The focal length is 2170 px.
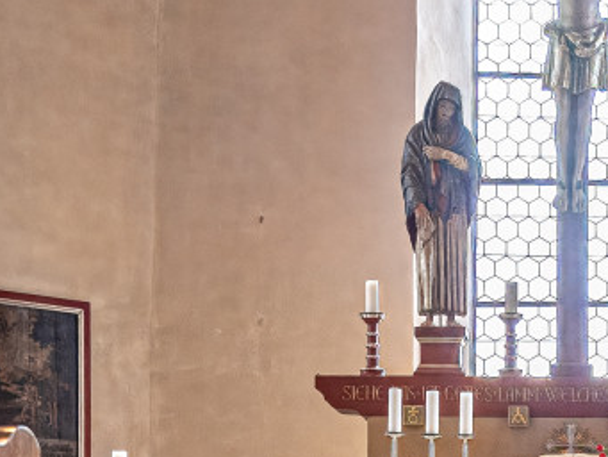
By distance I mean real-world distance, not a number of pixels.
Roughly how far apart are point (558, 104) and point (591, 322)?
3.38 m

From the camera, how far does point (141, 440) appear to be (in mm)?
13576

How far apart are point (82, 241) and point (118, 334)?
62 centimetres

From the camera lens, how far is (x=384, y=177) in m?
13.7

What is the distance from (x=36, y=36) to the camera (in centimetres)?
1332

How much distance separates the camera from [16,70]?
13209mm

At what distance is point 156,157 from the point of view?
13876 mm

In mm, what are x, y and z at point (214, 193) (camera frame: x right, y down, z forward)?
(-545, -218, 13769)

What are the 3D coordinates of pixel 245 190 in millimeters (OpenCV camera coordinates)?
(-359, -240, 13757)

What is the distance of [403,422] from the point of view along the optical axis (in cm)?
1052

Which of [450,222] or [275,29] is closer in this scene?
[450,222]

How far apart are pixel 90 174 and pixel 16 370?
1.35 meters

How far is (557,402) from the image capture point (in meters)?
10.4

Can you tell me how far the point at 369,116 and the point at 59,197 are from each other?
1954 millimetres

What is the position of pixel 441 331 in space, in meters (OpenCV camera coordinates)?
(0.69, 0.52, 10.98)

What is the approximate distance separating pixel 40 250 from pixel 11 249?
0.69 ft

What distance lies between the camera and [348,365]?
13.4 metres

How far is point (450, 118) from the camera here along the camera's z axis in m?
11.0

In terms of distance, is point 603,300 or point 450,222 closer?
point 450,222

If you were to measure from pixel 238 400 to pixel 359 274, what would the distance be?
3.52 feet
